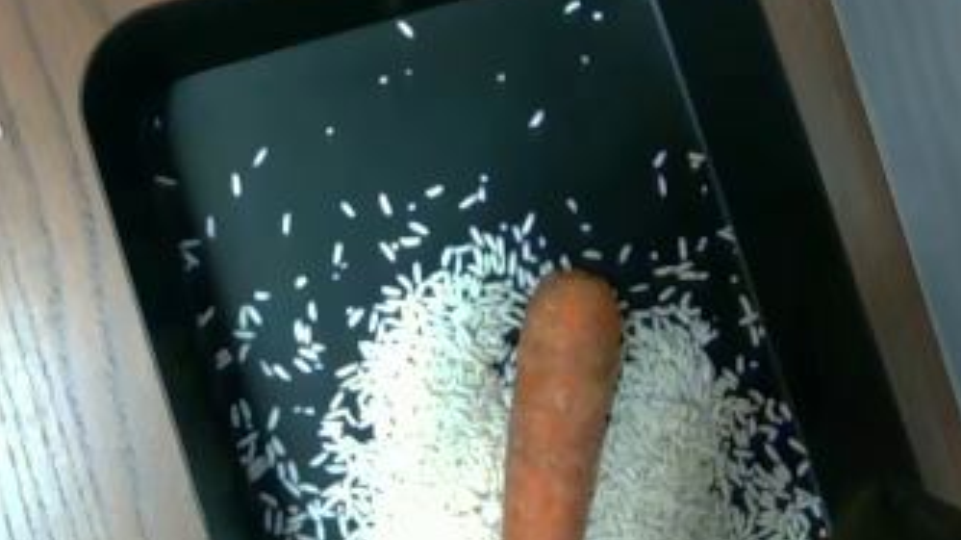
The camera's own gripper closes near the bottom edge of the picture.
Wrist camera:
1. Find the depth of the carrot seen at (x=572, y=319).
Approx. 260 mm.
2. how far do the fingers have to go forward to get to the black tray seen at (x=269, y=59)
Approx. 200 mm.
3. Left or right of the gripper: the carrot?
Right.
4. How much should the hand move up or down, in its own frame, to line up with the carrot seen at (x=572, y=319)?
71 mm down.
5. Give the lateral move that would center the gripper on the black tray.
37 mm to the left.
